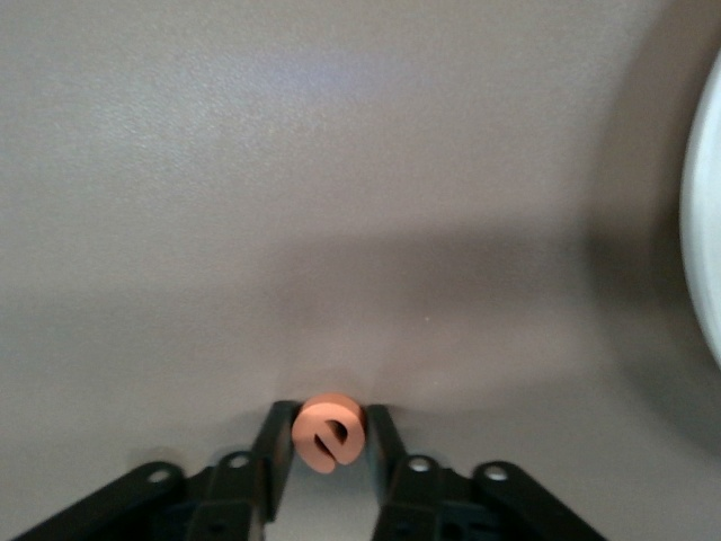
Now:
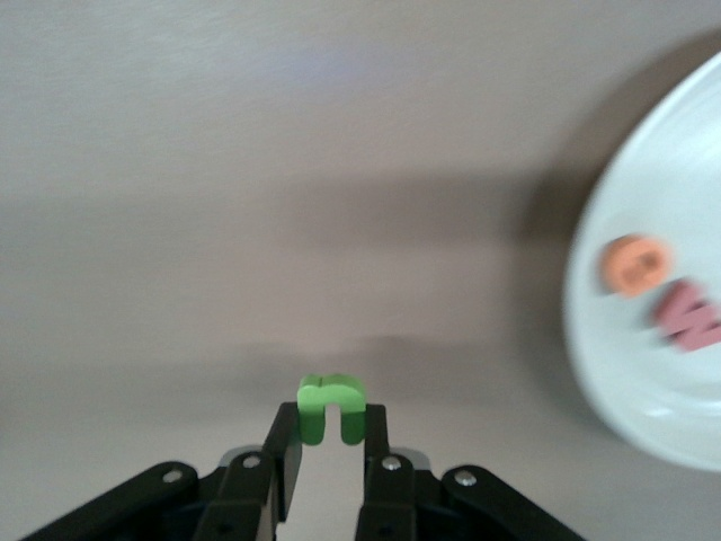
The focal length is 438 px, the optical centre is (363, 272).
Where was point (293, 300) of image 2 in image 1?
[291, 306]
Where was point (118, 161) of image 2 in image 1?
[62, 142]
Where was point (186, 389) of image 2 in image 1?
[162, 441]
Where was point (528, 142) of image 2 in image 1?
[587, 54]
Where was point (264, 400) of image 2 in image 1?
hidden
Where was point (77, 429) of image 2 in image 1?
[26, 508]
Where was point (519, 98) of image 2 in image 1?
out of view
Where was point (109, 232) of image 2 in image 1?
[56, 235]
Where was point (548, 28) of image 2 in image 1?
out of view
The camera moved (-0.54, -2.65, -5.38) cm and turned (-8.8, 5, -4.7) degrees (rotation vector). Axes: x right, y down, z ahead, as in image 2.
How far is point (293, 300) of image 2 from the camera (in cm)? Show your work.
Same point in image 1: (291, 306)
Lens distortion: small
Corrected for the turn = (291, 306) rotated by (8.8, -5, 4.7) degrees = (251, 231)
Shift in y = 231 - 300 = -69 px
Pixels from centre = 231 - 272 = -41 px
Depth = (focal length * move down - pixels from centre * move ahead) / shift = (438 * (-2.65) - (-41) * (-5.38)) / (-69) = (-1160.7 - 220.58) / (-69) = -1381.28 / (-69) = 20.0 cm
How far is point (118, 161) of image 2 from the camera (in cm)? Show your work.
Same point in image 1: (62, 142)
Lens distortion: small
Corrected for the turn = (62, 142) rotated by (8.8, -5, 4.7) degrees = (-5, 22)
Shift in y = 22 - 161 = -139 px
Pixels from centre = 22 - 272 = -250 px
Depth = (focal length * move down - pixels from centre * move ahead) / shift = (438 * (-2.65) - (-250) * (-5.38)) / (-139) = (-1160.7 - 1345) / (-139) = -2505.7 / (-139) = 18.0 cm
